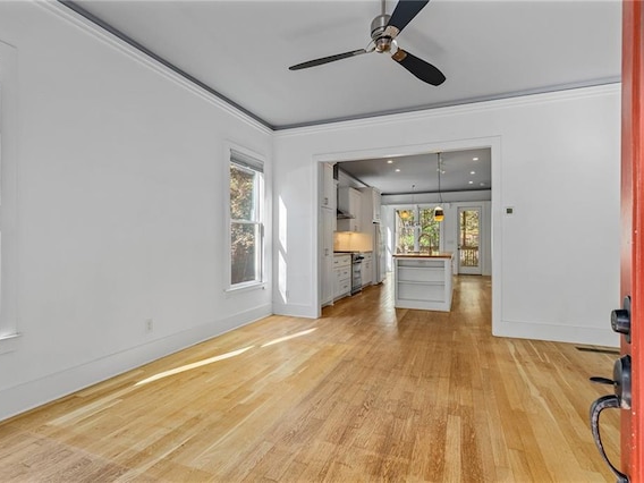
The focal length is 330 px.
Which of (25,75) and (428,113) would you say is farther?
(428,113)

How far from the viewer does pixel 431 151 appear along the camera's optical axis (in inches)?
167

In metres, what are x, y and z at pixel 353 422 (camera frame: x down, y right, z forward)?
(1.14, 0.20, 2.07)

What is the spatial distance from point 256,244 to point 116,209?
214 cm

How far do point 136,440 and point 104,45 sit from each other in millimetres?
2897

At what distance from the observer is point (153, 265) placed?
3089 millimetres

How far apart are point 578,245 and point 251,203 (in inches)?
159

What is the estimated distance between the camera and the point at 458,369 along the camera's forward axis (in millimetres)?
2898

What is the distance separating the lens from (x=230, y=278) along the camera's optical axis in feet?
13.5

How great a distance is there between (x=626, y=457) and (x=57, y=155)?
10.5 ft

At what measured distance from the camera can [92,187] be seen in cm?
258

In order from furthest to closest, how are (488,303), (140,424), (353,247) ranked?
(353,247), (488,303), (140,424)

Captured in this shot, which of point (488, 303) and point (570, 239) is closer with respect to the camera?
point (570, 239)

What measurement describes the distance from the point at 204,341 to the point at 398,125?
11.7ft

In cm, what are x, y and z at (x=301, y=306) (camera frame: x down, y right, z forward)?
(96, -30, 483)

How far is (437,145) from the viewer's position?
4.13 m

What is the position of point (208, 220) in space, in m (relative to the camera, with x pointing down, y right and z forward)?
(-0.24, -1.29, 3.76)

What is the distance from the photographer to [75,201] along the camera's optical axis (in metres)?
2.47

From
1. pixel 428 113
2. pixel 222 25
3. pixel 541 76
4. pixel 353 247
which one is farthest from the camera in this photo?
pixel 353 247

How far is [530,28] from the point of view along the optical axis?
103 inches

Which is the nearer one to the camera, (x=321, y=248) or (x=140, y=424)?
(x=140, y=424)

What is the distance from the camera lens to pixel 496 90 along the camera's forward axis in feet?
12.1

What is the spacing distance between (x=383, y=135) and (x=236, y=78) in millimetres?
1988
